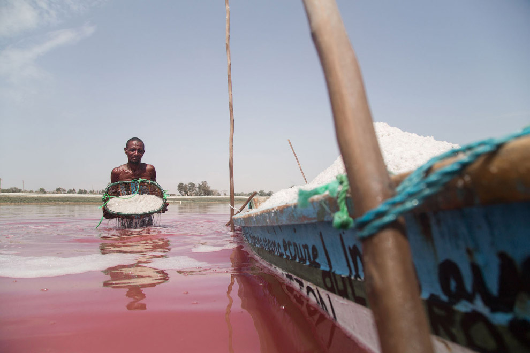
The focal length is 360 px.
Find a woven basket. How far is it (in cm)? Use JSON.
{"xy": [131, 190], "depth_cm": 325.9}
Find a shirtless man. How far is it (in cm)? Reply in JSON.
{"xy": [133, 168], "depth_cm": 325.1}
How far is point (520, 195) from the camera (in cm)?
58.6
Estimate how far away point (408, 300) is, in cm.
64.5
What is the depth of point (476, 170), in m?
0.61
